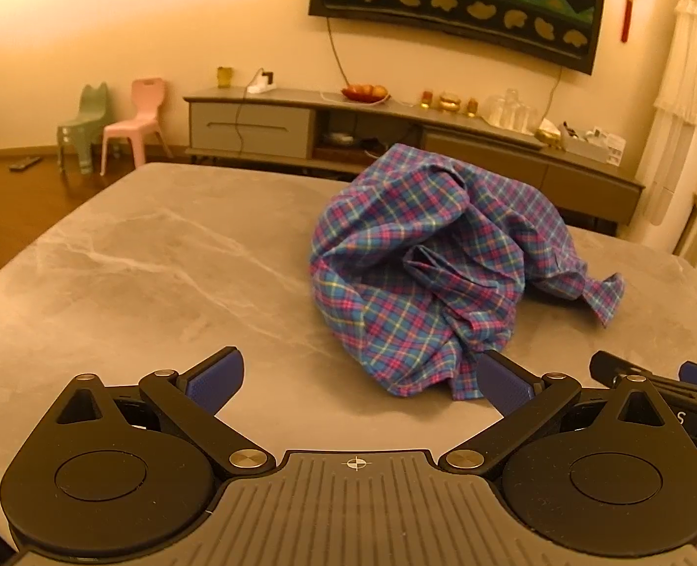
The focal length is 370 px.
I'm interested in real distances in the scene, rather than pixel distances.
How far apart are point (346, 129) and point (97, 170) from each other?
1551 mm

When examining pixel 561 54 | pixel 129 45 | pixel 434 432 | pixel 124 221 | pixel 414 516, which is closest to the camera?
pixel 414 516

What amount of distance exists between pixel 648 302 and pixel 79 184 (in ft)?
8.308

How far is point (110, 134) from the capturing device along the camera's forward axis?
161.2cm

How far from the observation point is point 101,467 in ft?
0.173

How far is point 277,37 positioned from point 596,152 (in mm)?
1773

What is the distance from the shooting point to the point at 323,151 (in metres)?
1.624

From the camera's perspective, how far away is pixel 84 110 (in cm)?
175.8

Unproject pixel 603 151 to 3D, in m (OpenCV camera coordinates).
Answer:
(1.353, -0.691, 1.525)

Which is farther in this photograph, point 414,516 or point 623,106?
point 623,106

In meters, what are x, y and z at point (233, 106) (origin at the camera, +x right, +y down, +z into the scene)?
(-0.533, -0.802, 1.500)

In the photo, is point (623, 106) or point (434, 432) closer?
point (434, 432)

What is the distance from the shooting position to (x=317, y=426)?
26.8 cm

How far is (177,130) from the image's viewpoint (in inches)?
75.35

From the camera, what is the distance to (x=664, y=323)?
0.416 metres

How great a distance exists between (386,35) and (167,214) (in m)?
1.568

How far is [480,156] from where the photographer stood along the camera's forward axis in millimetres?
1457

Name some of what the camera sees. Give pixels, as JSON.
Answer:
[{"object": "grey marble bench", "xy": [156, 264]}]
